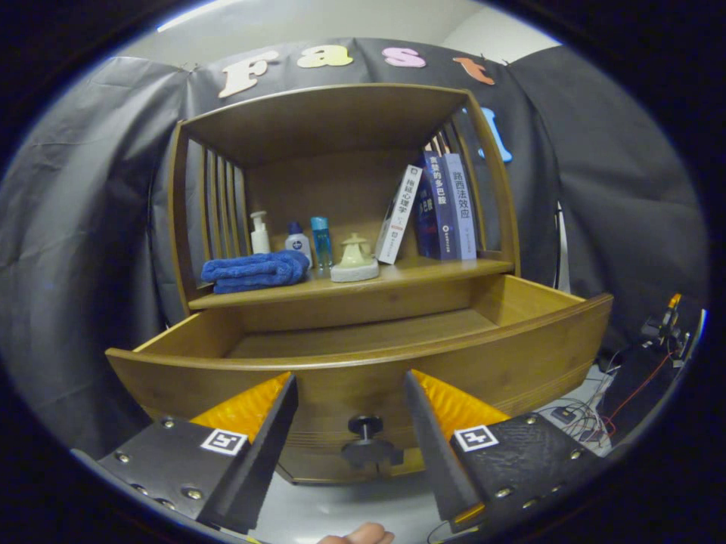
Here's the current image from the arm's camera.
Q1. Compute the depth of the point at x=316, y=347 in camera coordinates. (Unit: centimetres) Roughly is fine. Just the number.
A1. 38

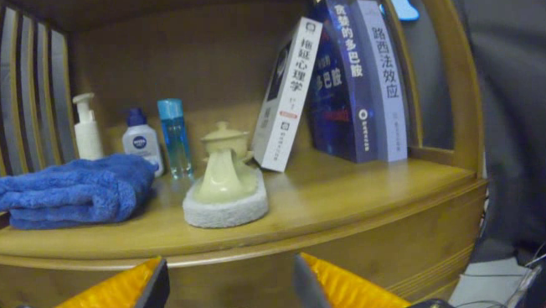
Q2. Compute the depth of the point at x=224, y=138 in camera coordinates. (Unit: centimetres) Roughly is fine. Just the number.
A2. 41

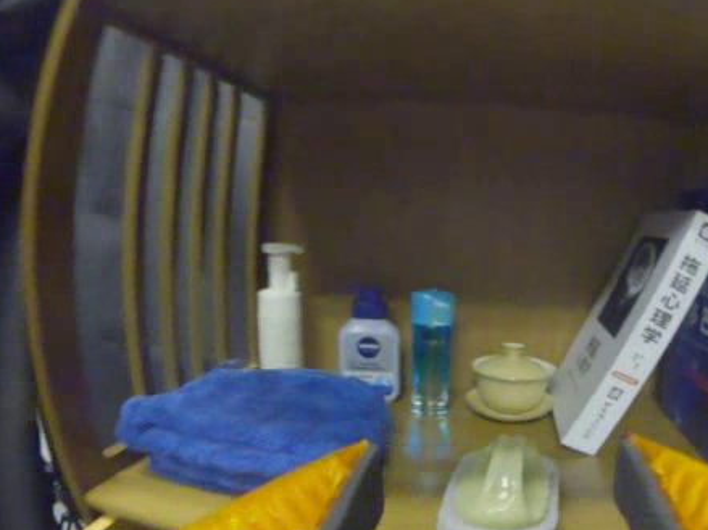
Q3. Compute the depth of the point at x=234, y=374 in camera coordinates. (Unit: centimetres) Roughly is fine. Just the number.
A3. 44

